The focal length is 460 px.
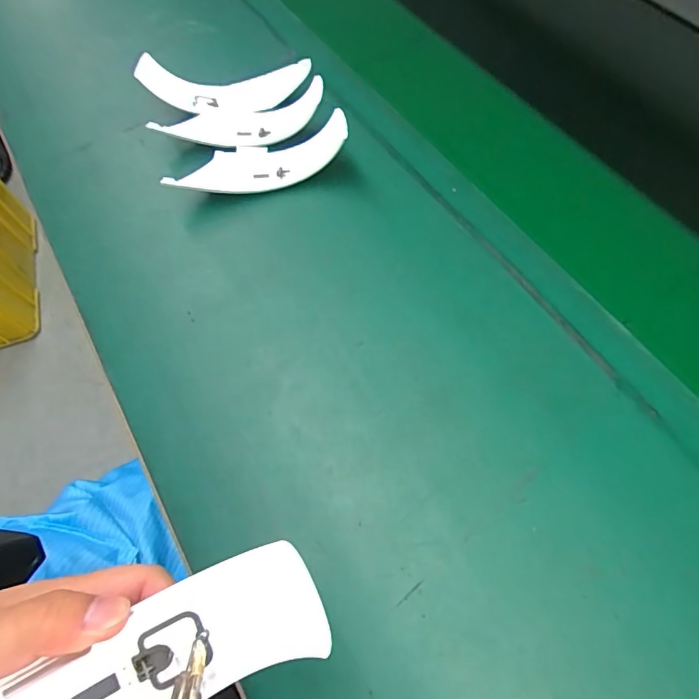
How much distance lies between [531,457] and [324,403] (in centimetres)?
16.2

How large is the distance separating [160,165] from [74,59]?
250 mm

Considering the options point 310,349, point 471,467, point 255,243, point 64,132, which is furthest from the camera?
point 64,132

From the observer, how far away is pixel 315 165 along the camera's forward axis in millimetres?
461

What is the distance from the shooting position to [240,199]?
473mm

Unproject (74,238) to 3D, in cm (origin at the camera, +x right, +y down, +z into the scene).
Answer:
(-27.1, -10.9, 45.6)

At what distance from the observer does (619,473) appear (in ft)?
1.092

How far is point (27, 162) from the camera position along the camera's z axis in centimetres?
49.3

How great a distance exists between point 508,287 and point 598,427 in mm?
136

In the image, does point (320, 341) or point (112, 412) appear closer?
point (320, 341)

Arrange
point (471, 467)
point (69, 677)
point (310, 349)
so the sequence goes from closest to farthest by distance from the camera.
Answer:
1. point (69, 677)
2. point (471, 467)
3. point (310, 349)

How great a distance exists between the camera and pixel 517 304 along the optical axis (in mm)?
399

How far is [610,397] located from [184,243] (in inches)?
15.94

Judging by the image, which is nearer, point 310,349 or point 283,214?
point 310,349

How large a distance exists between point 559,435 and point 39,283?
1.421m

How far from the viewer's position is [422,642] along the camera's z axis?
0.297 meters

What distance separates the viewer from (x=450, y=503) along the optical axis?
1.082 feet

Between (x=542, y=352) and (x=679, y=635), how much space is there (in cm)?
20.4

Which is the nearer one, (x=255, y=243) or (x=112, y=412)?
(x=255, y=243)

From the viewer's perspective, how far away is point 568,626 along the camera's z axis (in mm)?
297

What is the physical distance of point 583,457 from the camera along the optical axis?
0.337 meters

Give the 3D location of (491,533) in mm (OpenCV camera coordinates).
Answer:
(99, 128, 322)

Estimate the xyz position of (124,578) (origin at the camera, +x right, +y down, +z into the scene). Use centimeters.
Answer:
(-10.0, 10.2, 20.5)
